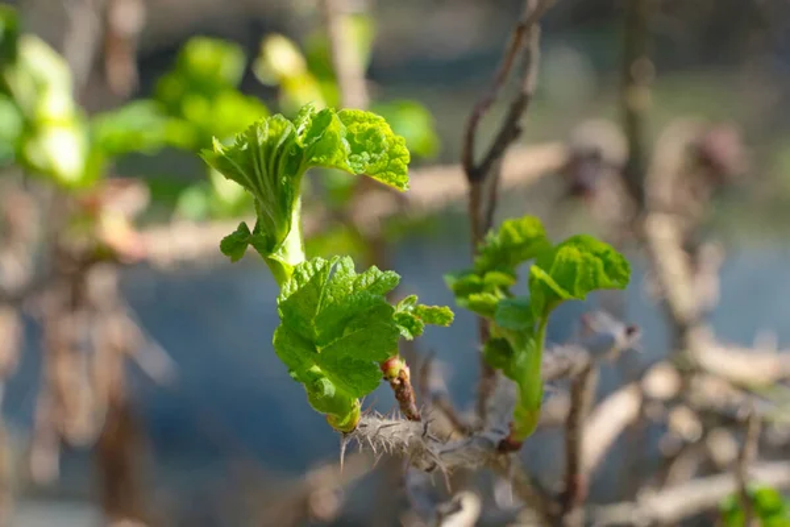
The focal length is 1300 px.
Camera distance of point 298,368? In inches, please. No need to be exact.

10 inches.

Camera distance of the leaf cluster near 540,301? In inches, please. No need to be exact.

11 inches.

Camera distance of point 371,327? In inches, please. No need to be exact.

10 inches.

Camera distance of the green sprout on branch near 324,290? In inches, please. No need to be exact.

10 inches.

